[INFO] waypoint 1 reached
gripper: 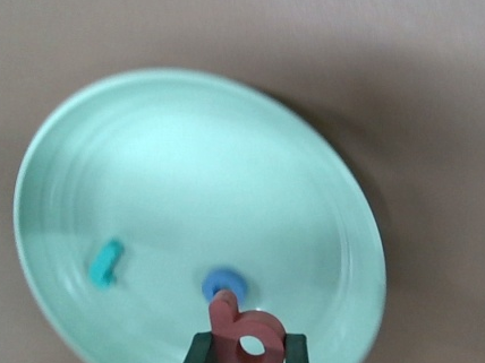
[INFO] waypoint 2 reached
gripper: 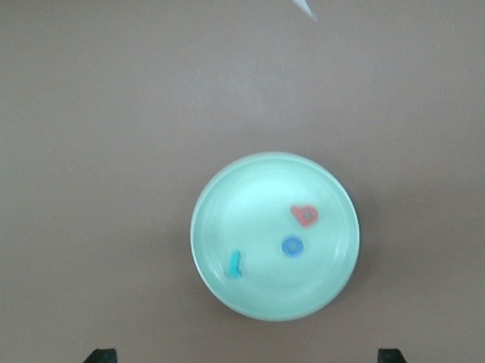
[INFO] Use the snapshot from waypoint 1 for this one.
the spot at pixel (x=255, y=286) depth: 24.0cm
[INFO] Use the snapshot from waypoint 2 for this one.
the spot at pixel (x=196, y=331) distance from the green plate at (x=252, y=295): 9.0cm
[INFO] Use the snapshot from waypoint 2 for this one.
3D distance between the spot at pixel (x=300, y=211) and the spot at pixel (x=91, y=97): 28.5cm
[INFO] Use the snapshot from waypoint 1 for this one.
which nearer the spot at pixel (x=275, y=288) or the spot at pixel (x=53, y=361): the spot at pixel (x=275, y=288)
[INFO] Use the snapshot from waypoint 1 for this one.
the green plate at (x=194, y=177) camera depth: 22.8cm
